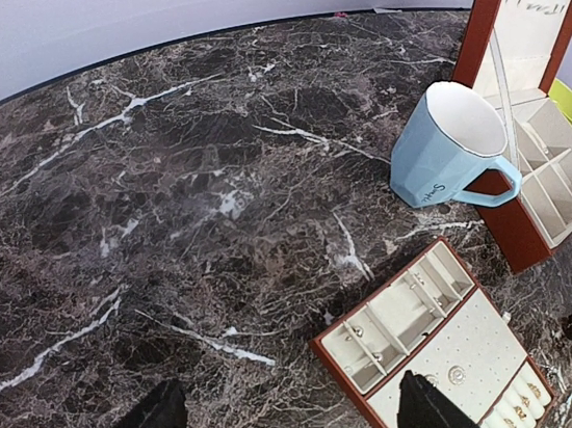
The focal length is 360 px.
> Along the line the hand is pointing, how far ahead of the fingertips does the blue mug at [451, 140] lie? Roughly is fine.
Still 18cm.
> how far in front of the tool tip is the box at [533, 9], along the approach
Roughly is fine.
Something like 30cm.
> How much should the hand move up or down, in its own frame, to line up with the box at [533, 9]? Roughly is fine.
You'd move 18cm up.
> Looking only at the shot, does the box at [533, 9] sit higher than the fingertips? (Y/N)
Y.
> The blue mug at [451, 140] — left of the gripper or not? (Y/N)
N
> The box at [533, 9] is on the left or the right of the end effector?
Should be right.
